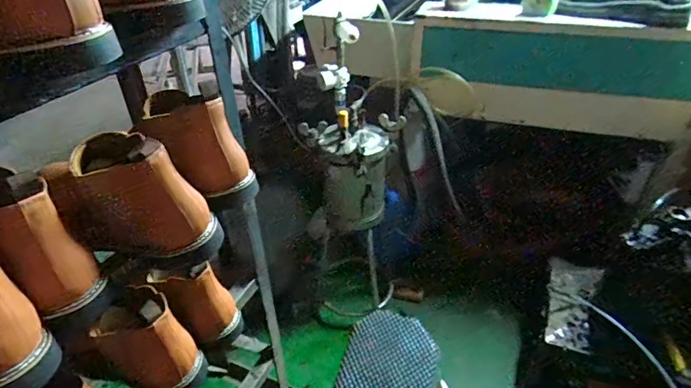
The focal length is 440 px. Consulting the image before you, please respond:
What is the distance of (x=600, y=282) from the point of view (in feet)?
3.87

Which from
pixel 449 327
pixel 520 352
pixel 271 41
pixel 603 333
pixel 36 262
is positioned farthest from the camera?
pixel 271 41

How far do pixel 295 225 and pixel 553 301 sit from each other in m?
0.75

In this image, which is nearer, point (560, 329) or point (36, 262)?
point (36, 262)

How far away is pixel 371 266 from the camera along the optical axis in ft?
4.33

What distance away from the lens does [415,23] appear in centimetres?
111.2

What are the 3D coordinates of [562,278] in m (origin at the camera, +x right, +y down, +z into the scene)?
(0.575, 0.225, 1.175)

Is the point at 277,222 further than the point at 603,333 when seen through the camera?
Yes

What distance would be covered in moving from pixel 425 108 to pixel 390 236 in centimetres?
41.4

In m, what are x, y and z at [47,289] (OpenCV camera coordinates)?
(-0.271, 0.087, 0.390)

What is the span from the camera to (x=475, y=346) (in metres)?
1.36

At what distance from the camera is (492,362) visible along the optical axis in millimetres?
1330

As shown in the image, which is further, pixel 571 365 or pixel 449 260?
pixel 449 260

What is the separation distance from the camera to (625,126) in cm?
110.5

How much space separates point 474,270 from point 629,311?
15.27 inches

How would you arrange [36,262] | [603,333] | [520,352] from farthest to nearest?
1. [520,352]
2. [603,333]
3. [36,262]

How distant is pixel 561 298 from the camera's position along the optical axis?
1.12m

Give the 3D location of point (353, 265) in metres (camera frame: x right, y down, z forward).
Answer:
(0.024, 0.220, 1.342)

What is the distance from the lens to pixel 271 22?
5.645ft

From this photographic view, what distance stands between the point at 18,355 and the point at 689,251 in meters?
1.10

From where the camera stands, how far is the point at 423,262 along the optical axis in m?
1.41

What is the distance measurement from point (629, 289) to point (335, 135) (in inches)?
33.26

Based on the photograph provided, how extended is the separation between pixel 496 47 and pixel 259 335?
99.4cm
